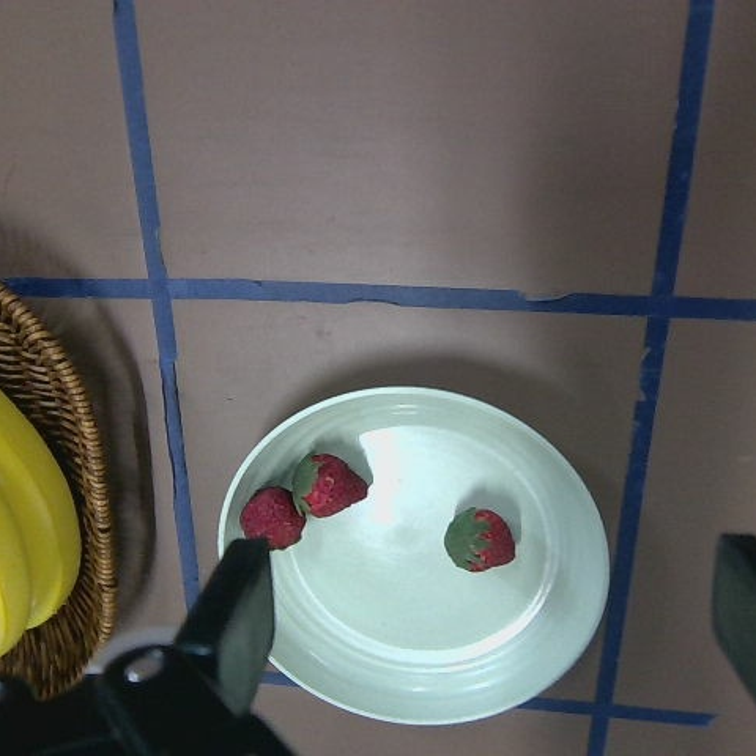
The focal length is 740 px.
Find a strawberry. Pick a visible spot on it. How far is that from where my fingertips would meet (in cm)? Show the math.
Where the fingertips would meet: pixel (490, 554), depth ≈ 15.9 cm
Strawberry: pixel (479, 542), depth ≈ 35.0 cm
Forward = object depth - fingertip depth = 35.0 - 15.9 = 19.1 cm
Right of the fingertips ≈ 0.8 cm
Down from the fingertips ≈ 4.1 cm
Total distance = sqrt(forward^2 + right^2 + down^2) = sqrt(19.1^2 + 0.8^2 + 4.1^2) = 19.6 cm
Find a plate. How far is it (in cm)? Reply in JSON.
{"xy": [391, 633], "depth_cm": 40.6}
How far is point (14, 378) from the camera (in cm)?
37.4
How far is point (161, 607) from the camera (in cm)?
42.9
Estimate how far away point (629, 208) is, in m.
0.32
